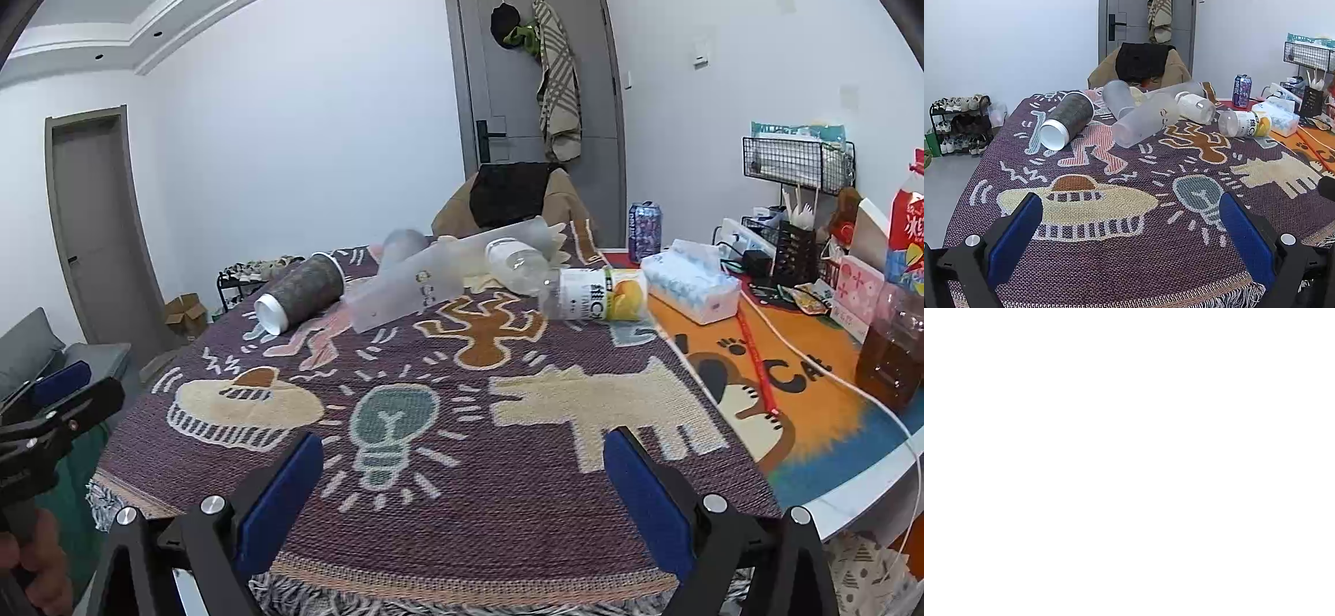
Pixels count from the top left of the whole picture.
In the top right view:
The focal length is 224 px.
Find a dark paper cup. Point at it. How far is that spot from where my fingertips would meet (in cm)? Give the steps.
Where the fingertips would meet: pixel (1129, 190), depth ~ 13.1 cm
Dark paper cup: pixel (1067, 120), depth ~ 43.2 cm
Ahead = object depth - fingertip depth = 43.2 - 13.1 = 30.1 cm
Right of the fingertips ~ -12.5 cm
Down from the fingertips ~ -5.8 cm
Distance = sqrt(ahead**2 + right**2 + down**2) = sqrt(30.1**2 + (-12.5)**2 + (-5.8)**2) = 33.1 cm
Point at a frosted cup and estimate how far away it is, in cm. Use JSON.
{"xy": [1144, 120], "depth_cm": 45.8}
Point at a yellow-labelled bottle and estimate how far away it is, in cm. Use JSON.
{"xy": [1248, 122], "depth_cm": 47.3}
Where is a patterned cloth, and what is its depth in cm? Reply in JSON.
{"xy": [1094, 247], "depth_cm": 23.3}
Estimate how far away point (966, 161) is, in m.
1.633
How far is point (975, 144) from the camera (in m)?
1.678
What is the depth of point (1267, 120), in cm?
47.6
